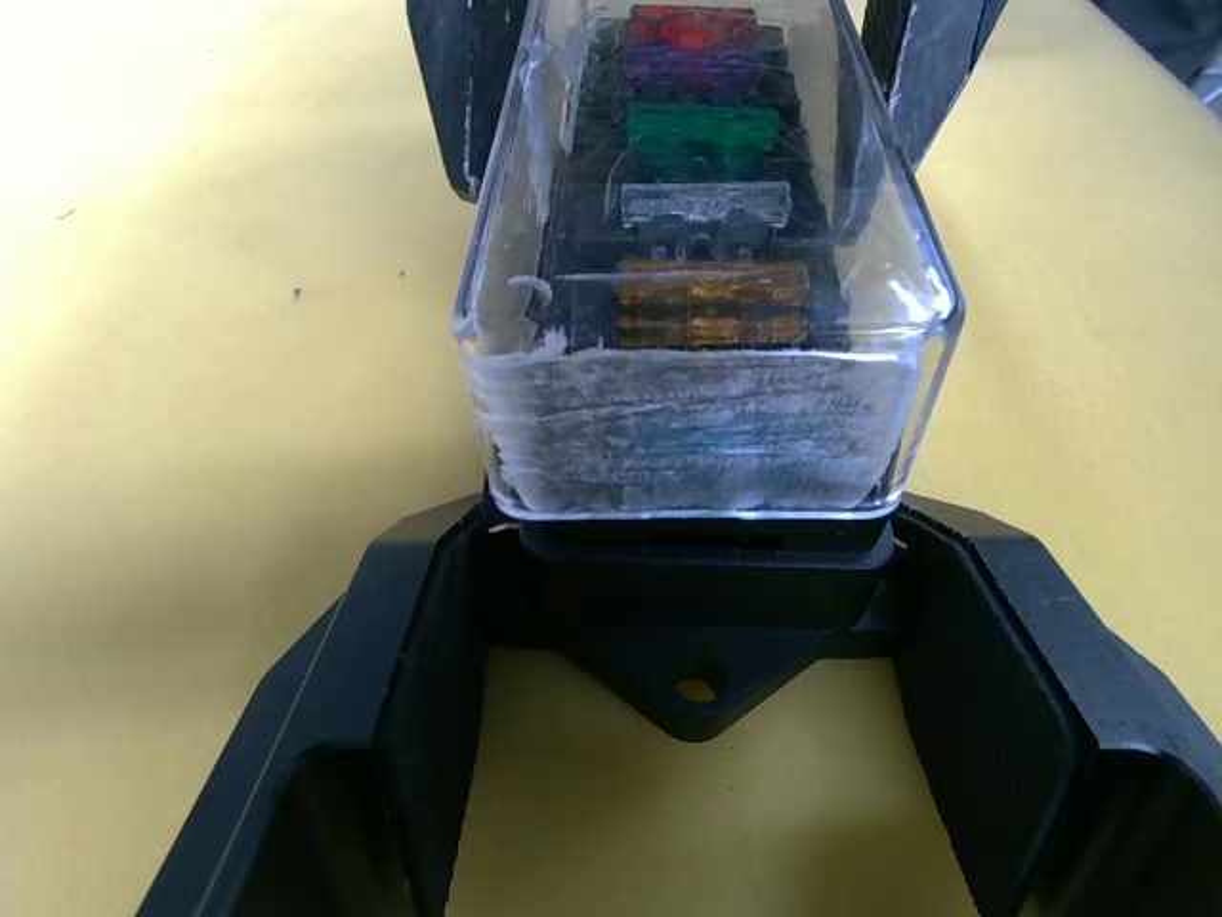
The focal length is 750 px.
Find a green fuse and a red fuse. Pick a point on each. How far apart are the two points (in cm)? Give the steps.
Green fuse: pixel (680, 138), depth ≈ 8.2 cm
Red fuse: pixel (655, 29), depth ≈ 9.5 cm
Gap across the image ≈ 2.0 cm
Depth gap = 9.5 - 8.2 = 1.3 cm
Distance = √(gap across the image² + depth gap²) = √(2.0² + 1.3²) = 2.4 cm
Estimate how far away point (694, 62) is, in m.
0.091
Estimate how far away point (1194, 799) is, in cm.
5.4
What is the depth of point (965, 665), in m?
0.071
